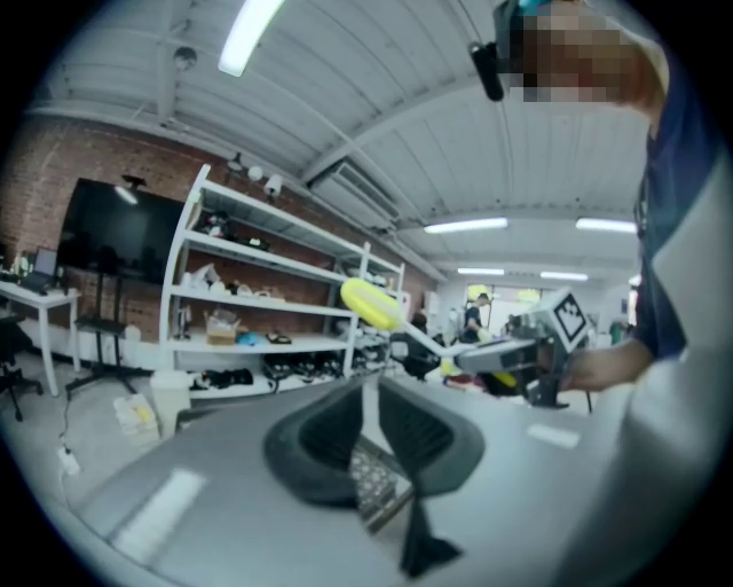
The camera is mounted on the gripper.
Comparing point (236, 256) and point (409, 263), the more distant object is point (409, 263).
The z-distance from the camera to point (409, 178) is 1.95 m.
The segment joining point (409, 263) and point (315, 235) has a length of 3.10 m.
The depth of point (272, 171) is 1.64 m.
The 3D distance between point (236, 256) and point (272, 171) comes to 1.09 m.
